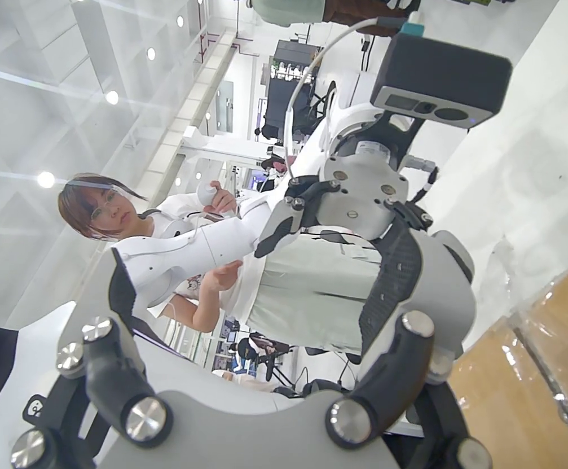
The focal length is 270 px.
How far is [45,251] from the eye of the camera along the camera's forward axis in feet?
10.692

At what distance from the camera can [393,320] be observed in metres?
0.079

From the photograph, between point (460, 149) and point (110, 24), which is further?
point (110, 24)

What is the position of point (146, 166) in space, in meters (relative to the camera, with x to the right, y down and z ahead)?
(-2.563, -1.260, 4.720)

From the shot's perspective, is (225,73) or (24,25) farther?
(225,73)

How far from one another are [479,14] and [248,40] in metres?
4.972

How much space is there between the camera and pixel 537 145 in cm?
34.8

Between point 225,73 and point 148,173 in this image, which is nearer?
point 148,173

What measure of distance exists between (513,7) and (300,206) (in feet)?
5.268

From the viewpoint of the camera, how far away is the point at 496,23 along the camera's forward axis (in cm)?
117.5

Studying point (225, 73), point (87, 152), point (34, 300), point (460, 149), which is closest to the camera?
point (460, 149)

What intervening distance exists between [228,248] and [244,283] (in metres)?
0.289

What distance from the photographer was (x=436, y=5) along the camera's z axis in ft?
5.517

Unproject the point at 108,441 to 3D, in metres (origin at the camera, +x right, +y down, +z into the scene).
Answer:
(-0.220, 0.260, 0.303)

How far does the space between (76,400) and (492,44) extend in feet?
5.839

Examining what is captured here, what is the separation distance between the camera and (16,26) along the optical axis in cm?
240.1

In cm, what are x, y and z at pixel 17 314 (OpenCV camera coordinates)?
(-326.8, 98.9, 288.1)

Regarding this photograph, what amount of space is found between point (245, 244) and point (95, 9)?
4.661 m

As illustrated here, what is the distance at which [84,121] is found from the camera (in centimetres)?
346.9

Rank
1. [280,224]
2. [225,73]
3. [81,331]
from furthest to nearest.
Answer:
[225,73] > [280,224] > [81,331]

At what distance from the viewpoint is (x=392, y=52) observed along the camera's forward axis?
0.450 feet

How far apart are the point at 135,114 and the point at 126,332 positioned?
5363 mm

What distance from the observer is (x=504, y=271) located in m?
0.384
